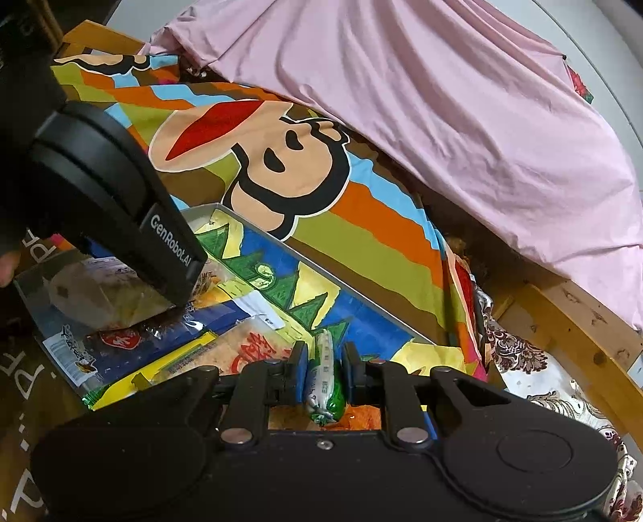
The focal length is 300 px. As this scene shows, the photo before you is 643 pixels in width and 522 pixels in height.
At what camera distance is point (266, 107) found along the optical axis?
1.505 ft

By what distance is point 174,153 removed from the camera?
0.323 meters

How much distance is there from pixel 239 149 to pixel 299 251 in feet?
0.535

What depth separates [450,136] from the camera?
0.543 meters

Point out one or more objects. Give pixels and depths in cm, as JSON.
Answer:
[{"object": "pink cloth", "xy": [442, 121], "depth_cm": 54.7}, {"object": "orange-printed packet", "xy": [249, 349], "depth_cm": 15.8}, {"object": "dark blue packet", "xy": [121, 345], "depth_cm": 13.0}, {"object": "wrapped bun", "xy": [93, 293], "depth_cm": 12.4}, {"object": "green-and-white sausage stick", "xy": [326, 370], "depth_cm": 12.1}]

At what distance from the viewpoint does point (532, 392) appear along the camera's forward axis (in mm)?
329

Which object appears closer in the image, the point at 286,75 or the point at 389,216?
the point at 389,216

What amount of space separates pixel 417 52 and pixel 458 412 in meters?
0.748

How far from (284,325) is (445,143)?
51.5 centimetres

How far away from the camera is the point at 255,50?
23.16 inches

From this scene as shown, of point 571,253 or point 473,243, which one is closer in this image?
point 571,253

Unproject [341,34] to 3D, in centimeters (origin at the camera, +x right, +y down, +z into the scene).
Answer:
(4.1, -62.3, 58.3)

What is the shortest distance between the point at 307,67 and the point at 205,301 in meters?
0.625

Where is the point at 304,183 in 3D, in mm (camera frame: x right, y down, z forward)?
(-32, -141, 439)

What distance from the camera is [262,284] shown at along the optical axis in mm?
300

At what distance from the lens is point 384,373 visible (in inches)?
3.66

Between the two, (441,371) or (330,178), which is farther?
(330,178)

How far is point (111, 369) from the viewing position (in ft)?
0.373
